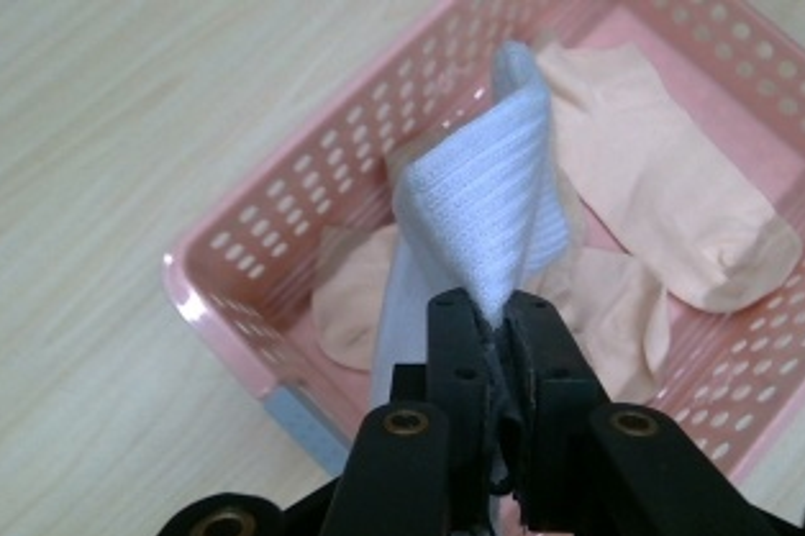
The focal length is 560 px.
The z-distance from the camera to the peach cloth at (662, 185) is 0.302 m.
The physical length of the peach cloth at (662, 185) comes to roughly 0.174 m.
